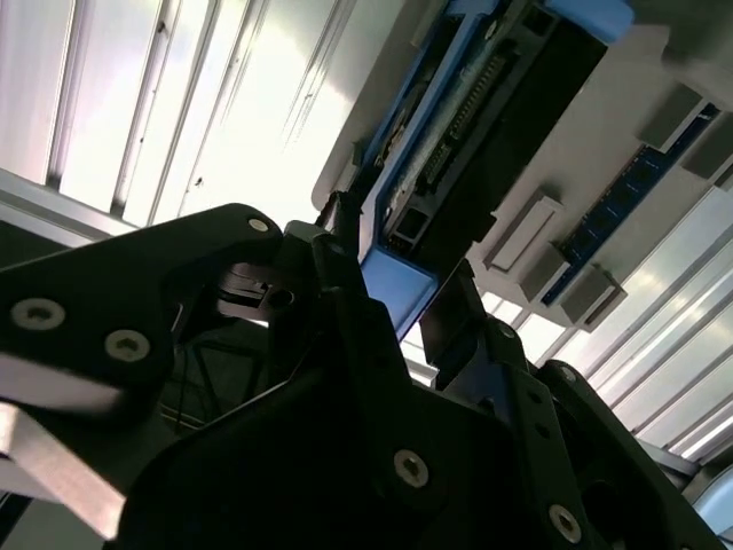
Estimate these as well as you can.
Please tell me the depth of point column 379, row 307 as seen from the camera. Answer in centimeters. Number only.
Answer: 9.7
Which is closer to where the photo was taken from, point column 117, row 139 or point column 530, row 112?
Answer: point column 530, row 112
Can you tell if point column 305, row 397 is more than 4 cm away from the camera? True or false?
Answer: true
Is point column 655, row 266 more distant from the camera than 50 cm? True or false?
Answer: false
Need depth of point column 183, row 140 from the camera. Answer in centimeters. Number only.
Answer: 26.6
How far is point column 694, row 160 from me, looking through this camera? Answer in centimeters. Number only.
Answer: 25.5
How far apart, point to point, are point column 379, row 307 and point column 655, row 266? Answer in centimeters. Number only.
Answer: 28.5
